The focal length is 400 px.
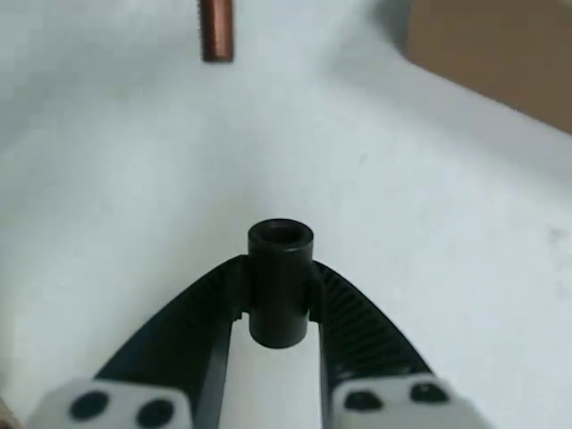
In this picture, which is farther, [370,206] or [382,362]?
[370,206]

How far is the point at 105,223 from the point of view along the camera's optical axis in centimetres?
21.0

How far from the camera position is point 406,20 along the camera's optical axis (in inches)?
9.43

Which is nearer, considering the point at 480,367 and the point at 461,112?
the point at 480,367

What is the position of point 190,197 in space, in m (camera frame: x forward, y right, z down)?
(0.210, -0.054, -0.009)

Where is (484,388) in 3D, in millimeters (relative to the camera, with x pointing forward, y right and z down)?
(156, 74, 67)

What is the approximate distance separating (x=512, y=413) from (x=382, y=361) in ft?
0.328

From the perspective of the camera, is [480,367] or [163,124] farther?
[163,124]

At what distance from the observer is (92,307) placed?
0.629 feet

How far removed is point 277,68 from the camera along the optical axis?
238 mm

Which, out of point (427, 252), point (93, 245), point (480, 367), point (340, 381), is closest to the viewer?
point (340, 381)

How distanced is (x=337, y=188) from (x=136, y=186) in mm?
108

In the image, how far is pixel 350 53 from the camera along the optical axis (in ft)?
0.772

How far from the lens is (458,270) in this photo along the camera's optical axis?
17.6 cm

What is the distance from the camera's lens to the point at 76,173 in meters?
0.226

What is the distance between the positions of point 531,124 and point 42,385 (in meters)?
0.260

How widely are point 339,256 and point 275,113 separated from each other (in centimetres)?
9.1

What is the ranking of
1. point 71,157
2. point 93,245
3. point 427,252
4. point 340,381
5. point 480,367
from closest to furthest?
1. point 340,381
2. point 480,367
3. point 427,252
4. point 93,245
5. point 71,157

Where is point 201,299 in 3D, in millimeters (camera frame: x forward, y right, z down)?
(111, -25, 23)

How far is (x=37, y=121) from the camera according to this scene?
0.246m

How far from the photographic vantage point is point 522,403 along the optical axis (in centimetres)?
15.3

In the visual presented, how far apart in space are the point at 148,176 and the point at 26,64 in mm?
138

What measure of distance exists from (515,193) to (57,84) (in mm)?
272
